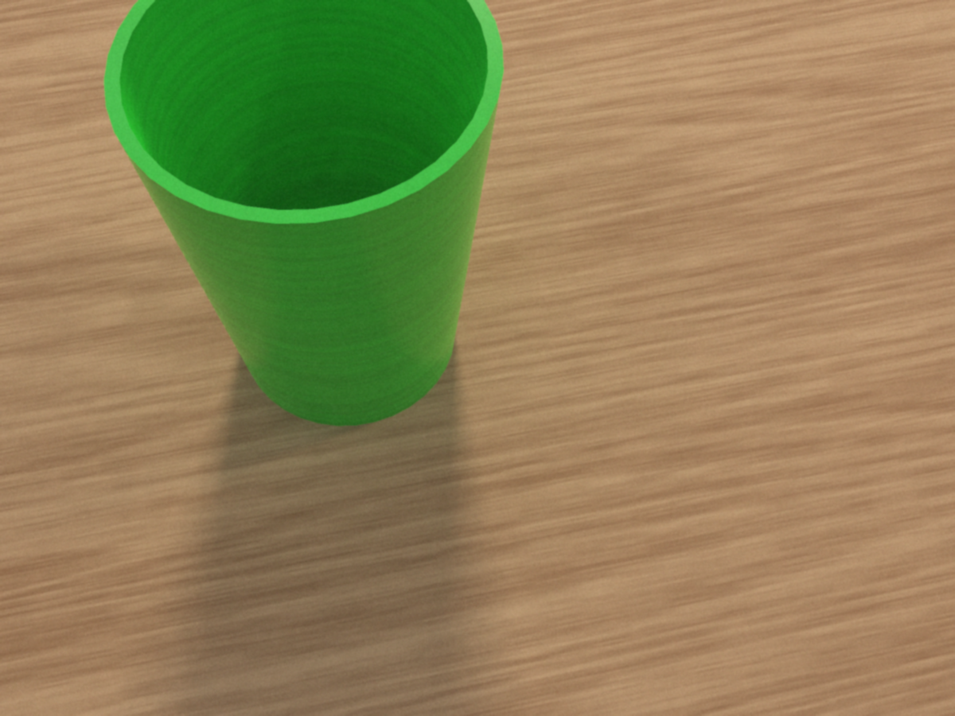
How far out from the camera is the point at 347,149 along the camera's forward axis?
326mm

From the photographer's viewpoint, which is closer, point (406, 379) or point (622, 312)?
point (406, 379)

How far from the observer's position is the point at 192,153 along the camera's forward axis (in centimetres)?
29.7

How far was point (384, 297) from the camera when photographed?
27.4 cm

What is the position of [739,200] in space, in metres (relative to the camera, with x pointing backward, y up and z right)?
(-0.365, 0.042, 0.071)

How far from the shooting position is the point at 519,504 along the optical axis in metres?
0.319

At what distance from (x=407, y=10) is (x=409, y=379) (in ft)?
0.276

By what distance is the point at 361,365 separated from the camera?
0.300m

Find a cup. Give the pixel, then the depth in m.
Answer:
(315, 142), 0.323 m

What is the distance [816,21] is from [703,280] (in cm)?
10.1

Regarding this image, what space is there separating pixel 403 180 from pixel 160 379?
7.9cm

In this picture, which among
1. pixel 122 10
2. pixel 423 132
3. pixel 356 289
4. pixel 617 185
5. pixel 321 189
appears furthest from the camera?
pixel 122 10

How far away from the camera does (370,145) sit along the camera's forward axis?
32.3cm

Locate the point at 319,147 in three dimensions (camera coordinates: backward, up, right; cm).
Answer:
(-32.4, 5.0, -3.8)

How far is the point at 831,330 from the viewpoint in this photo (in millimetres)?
344

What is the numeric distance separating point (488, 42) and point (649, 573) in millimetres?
126

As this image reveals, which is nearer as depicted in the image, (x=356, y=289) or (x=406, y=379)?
(x=356, y=289)

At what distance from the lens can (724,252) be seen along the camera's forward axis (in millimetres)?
356
